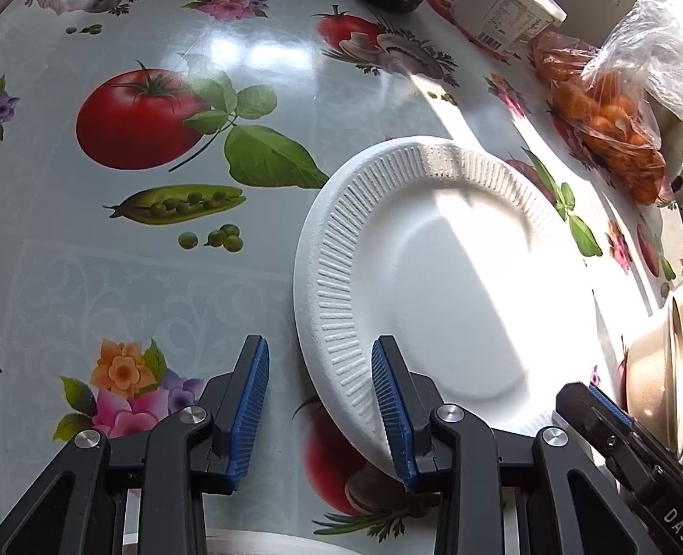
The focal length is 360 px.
Operator: If you stretched a string from the spot at (450, 233) straight to the spot at (505, 222), how long would it be?
A. 2.7 inches
B. 4.3 inches
C. 1.7 inches
Robot: C
Operator: In this picture, how far from the camera is the spot at (484, 251)?
A. 4.4 inches
B. 18.3 inches
C. 7.1 inches
D. 11.4 inches
Robot: C
Operator: I'm wondering how far the spot at (236, 44) is from the spot at (358, 58).
A. 3.2 inches
B. 6.5 inches
Robot: A
Operator: Find the depth of the spot at (236, 44).
A. 21.0 inches
B. 6.8 inches
C. 12.0 inches
D. 3.9 inches
Robot: B
Operator: what depth is the spot at (505, 222) at
A. 4.3 inches
B. 7.4 inches
Robot: B
Operator: How far off is the spot at (358, 58) from whoever took this picture?
A. 4.4 inches
B. 8.1 inches
Robot: B
